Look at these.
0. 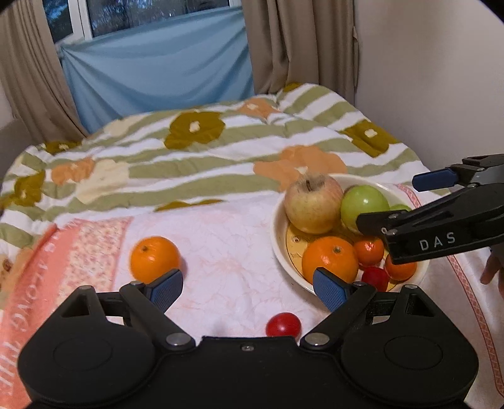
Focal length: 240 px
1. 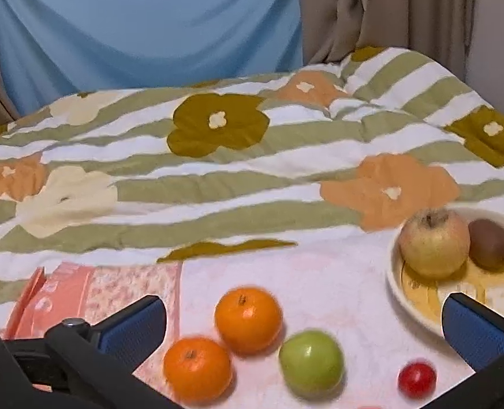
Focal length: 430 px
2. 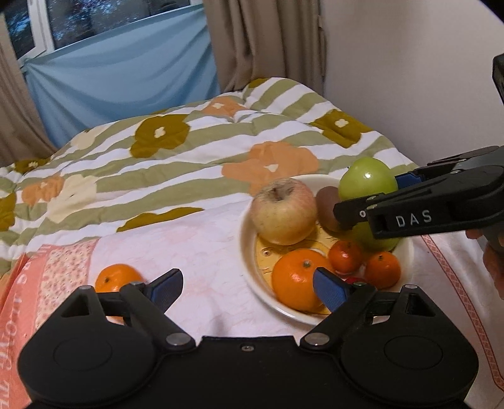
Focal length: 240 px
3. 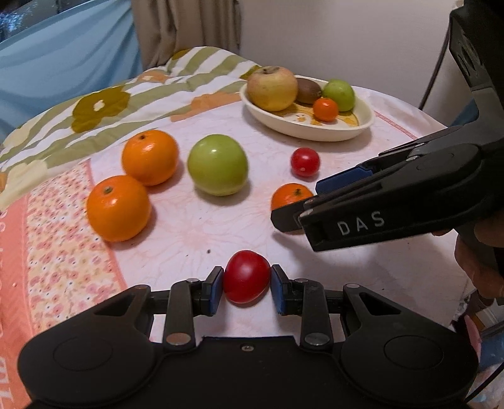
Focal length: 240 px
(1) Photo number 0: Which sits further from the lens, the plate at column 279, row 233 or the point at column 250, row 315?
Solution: The plate at column 279, row 233
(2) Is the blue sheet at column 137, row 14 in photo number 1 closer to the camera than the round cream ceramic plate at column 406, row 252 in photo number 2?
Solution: Nope
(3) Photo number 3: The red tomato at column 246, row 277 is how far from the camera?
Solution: ~13.5 cm
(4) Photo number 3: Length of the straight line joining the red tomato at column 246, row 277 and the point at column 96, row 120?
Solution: ~82.3 cm
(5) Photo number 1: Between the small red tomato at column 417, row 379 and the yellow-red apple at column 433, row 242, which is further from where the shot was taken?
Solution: The yellow-red apple
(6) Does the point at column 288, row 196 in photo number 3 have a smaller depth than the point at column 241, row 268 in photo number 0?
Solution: Yep
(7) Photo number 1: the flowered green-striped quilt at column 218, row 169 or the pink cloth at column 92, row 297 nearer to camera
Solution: The pink cloth
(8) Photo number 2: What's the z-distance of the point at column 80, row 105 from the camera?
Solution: ~101.4 cm
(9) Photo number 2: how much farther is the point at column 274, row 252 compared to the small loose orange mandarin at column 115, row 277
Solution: ~5.5 cm
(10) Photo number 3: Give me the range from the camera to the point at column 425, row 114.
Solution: ~29.0 cm
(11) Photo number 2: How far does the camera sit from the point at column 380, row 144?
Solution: ~62.8 cm
